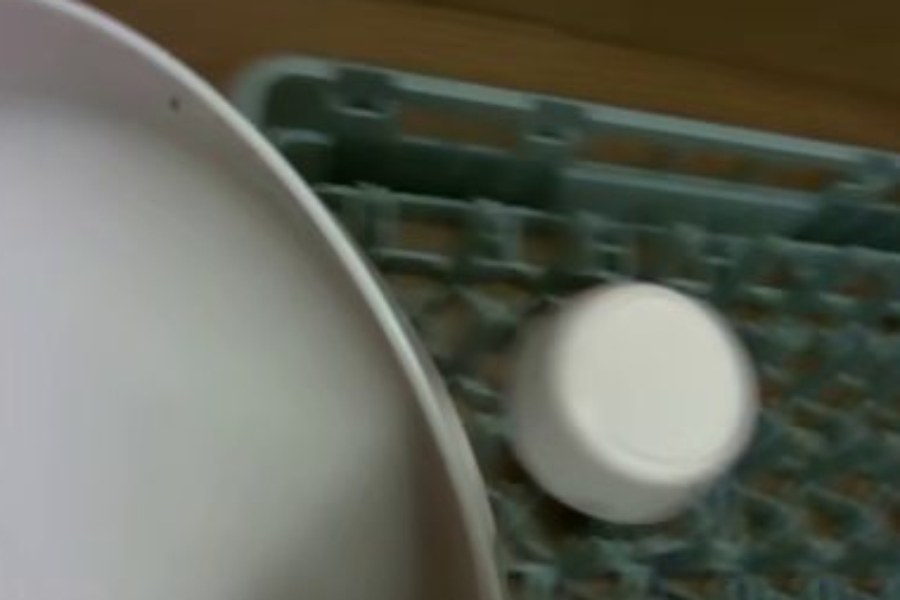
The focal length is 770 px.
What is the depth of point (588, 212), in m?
0.454
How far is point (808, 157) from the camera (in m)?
0.413
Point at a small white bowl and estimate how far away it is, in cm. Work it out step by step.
Position in the image: (635, 390)
Edge pixels: (542, 486), (714, 313)
Size in the image = sqrt((714 - 542)**2 + (486 - 313)**2) = 244 px
Real size ~ 11.6 cm
Distance = focal length * real size / size in the image = 770 * 11.6 / 244 = 36.6 cm
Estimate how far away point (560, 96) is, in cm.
51.2
